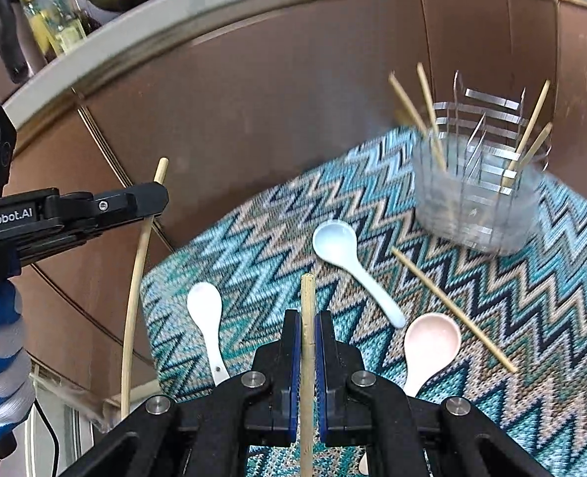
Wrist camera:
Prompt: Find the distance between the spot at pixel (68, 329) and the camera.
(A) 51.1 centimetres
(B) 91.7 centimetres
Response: A

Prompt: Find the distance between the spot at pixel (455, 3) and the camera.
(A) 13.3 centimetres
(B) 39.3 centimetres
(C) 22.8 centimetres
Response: B

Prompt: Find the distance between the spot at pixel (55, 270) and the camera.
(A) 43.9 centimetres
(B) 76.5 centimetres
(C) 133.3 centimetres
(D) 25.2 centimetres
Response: A

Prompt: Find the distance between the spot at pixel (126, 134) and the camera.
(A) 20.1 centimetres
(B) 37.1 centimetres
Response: B

